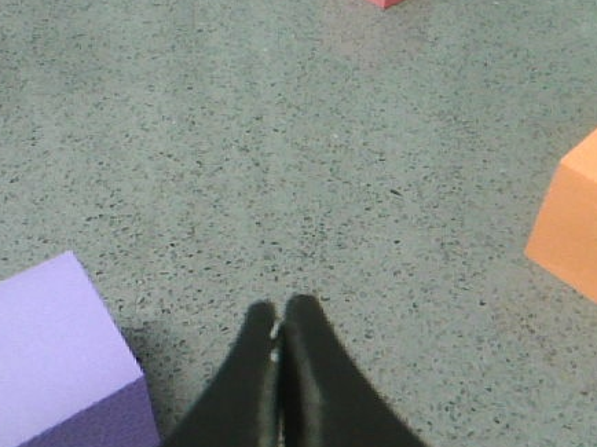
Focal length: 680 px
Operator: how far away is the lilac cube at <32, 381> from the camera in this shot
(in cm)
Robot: Approximately 21.2 centimetres.
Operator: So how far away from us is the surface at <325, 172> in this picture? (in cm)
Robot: 36.2 centimetres, roughly.
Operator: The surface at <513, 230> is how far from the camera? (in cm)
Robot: Somewhere near 34.1 centimetres.
